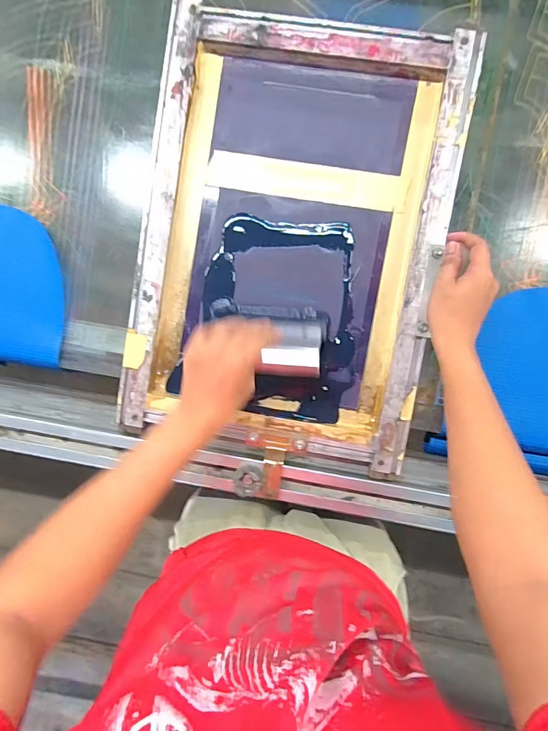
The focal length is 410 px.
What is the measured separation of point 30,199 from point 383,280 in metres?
0.509

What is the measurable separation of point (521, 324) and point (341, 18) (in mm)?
465

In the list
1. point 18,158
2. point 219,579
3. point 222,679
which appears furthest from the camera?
point 18,158

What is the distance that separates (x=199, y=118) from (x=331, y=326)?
33.3 cm

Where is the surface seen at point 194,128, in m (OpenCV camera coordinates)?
(-0.107, -0.319, 0.549)

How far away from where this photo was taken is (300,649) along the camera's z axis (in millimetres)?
277

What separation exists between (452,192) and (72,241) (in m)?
0.518

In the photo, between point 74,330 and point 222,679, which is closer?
point 222,679

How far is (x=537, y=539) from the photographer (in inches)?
13.34

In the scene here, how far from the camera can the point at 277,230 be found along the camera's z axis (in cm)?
55.8

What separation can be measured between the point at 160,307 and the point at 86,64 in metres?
0.345

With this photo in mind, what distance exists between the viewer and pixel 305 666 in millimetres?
259

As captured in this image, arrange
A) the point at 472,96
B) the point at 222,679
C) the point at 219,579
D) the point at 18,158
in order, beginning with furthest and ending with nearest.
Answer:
1. the point at 18,158
2. the point at 472,96
3. the point at 219,579
4. the point at 222,679

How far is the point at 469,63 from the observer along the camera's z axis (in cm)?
49.0

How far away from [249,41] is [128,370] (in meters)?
0.454

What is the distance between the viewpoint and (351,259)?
1.824 ft

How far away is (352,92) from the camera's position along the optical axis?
53.5cm

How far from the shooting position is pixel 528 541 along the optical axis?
0.340m

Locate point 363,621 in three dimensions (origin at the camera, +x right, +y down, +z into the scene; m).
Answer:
(0.071, 0.204, 0.331)

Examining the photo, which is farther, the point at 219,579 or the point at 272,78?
the point at 272,78

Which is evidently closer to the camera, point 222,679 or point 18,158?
point 222,679

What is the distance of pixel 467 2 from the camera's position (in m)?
0.507

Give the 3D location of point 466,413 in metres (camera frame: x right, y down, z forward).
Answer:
(0.195, 0.048, 0.414)
